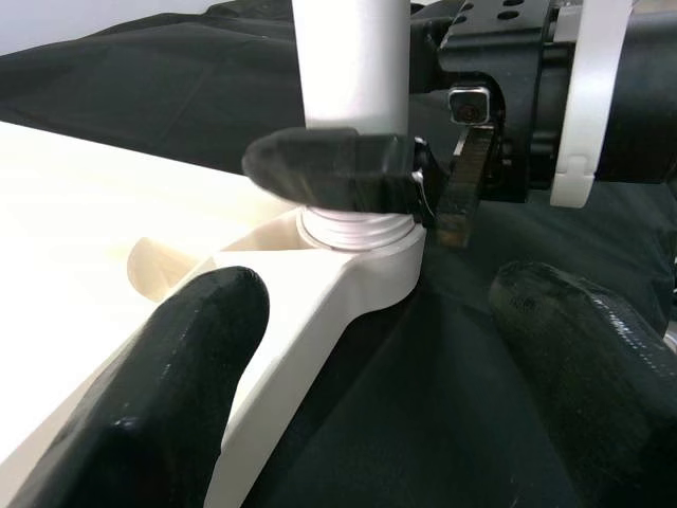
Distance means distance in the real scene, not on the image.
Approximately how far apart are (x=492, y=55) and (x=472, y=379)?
13.6cm

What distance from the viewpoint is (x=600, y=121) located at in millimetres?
113

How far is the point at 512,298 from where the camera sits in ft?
0.296

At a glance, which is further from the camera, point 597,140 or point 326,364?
point 326,364

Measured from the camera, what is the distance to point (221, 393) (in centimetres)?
7.4

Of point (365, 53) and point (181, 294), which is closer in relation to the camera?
point (181, 294)

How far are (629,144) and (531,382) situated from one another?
0.245 feet

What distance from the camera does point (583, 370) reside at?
0.068 m

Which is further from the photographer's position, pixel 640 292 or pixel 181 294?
pixel 640 292

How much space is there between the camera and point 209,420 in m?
0.069

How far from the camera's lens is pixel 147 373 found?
0.198 feet

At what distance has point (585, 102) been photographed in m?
0.112

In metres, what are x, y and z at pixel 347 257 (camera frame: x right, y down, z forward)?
(0.003, 0.002, 0.193)

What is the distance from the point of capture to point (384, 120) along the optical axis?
161 mm

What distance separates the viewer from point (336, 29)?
14.7 cm

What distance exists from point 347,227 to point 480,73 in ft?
0.286

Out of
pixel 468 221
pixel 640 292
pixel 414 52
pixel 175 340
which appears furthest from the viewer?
pixel 640 292

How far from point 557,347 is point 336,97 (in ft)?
0.383

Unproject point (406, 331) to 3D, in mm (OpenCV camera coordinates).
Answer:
(33, 39, 217)

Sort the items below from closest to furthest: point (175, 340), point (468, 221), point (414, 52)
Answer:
1. point (175, 340)
2. point (468, 221)
3. point (414, 52)

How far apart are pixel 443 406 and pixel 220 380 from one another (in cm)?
13.8

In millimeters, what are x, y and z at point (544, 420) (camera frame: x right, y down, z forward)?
(38, 31, 80)

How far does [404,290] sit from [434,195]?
0.297 ft
